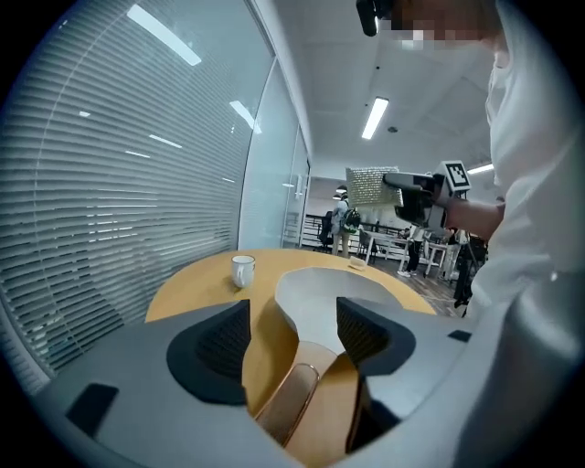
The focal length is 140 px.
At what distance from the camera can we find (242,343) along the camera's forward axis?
7.1cm

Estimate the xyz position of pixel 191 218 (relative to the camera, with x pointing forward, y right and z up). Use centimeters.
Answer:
(52.4, -46.1, 5.8)

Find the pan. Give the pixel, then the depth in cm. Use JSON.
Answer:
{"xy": [321, 293], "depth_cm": 39.0}

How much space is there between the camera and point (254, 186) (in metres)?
1.000

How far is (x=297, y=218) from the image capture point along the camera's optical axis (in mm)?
3035

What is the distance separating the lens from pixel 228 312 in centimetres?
6.5

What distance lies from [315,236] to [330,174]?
1946mm

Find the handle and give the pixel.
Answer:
[293, 402]

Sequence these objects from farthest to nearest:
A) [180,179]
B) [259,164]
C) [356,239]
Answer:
[356,239]
[259,164]
[180,179]

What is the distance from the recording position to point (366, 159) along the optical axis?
10.900ft

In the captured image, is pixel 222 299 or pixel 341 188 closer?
pixel 222 299

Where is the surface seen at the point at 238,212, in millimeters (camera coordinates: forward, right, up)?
(868, -381, 129)

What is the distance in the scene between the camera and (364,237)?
328.3 centimetres

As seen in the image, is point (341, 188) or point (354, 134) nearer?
point (354, 134)

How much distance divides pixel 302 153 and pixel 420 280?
3.675 m

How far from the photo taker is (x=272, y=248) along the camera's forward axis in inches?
65.78

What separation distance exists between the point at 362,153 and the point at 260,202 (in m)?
3.593

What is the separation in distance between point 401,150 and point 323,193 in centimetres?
271.6

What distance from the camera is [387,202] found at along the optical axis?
25.3 centimetres

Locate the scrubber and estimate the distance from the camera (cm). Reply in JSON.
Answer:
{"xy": [370, 186], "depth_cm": 25.5}
